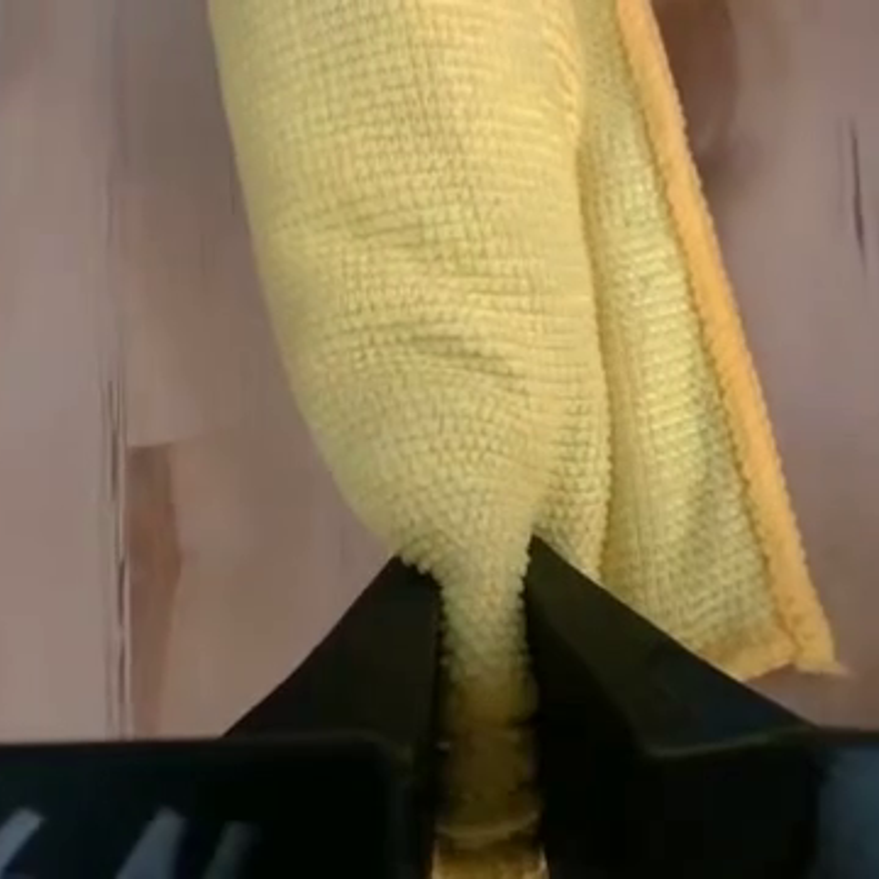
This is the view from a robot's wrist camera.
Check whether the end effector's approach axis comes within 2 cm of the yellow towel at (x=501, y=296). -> No.
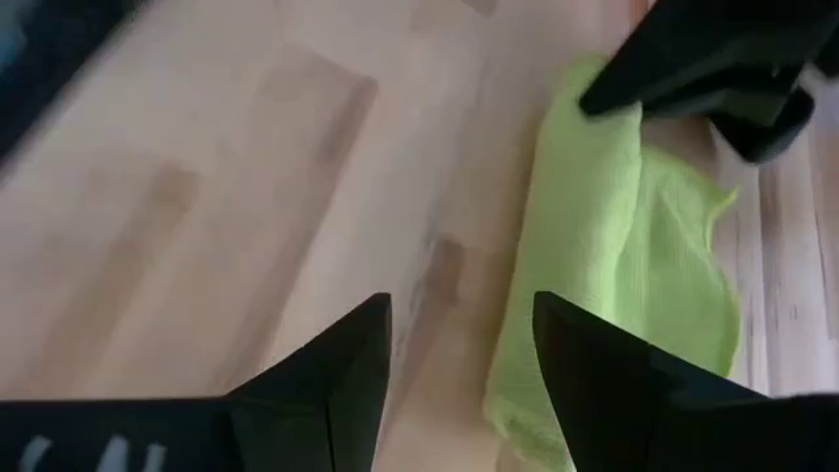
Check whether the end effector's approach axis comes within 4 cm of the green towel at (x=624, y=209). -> No.
